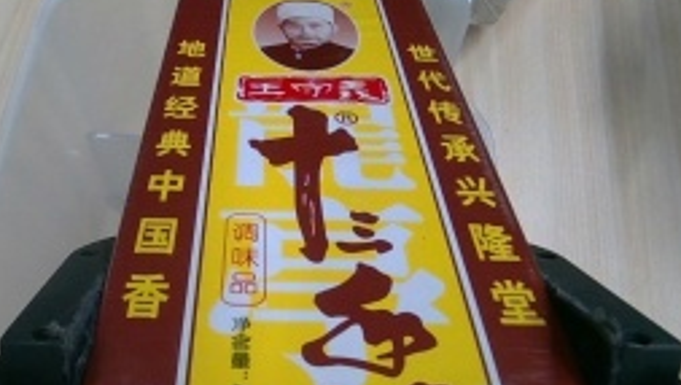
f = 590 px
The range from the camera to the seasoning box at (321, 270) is seven centimetres.
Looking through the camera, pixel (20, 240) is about fifteen centimetres away.
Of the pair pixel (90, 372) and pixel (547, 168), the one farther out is pixel (547, 168).
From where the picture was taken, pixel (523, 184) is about twenty-seven centimetres away.
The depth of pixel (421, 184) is nine centimetres.
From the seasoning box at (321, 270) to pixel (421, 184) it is two centimetres.
